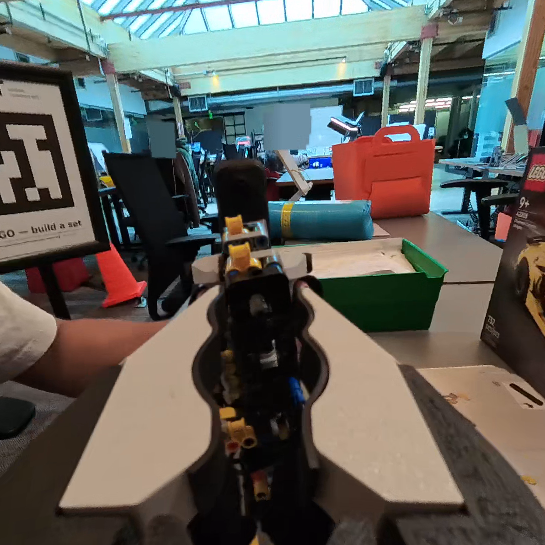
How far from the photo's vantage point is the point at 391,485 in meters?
0.061

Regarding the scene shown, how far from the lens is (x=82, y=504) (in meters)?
0.056

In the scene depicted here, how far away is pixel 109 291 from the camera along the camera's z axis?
2728 mm

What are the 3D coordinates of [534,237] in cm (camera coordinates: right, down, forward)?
(30.8, -3.6, 45.4)

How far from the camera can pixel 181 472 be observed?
6.2cm

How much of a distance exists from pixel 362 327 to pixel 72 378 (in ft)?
1.402

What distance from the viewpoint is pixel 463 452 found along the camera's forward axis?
6.8 cm

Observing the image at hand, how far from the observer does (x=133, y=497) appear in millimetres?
58

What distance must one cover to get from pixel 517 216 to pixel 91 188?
70.2 cm

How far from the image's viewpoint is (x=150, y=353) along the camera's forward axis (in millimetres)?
95

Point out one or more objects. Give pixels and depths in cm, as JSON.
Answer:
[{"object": "framed marker sign", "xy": [2, 161], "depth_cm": 61.2}, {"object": "green tray", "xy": [377, 294], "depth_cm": 57.0}]

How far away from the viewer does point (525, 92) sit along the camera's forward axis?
4.775 m

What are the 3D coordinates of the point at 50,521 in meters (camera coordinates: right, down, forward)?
(-0.037, 0.041, 0.054)
